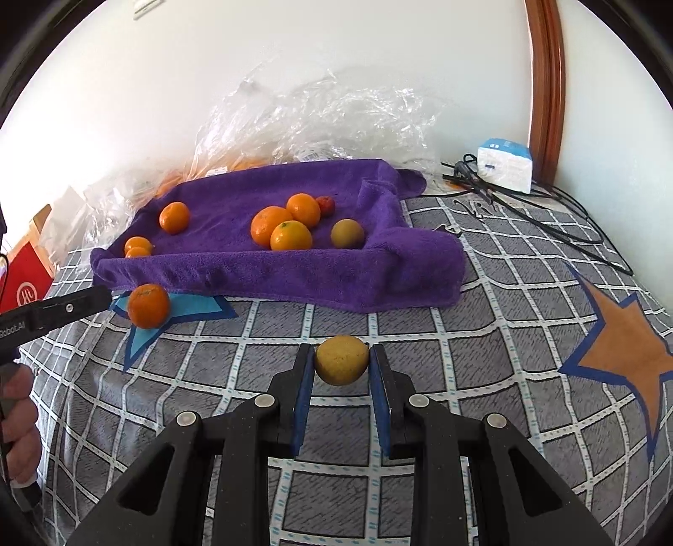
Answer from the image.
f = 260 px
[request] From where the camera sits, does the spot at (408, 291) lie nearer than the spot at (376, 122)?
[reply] yep
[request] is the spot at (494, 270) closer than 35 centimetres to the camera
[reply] yep
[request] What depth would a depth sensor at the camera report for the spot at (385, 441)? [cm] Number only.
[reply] 7
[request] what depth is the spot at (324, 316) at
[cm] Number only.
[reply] 17
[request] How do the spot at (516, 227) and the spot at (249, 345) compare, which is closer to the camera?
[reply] spot at (249, 345)
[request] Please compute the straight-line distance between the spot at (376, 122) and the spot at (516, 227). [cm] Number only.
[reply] 26
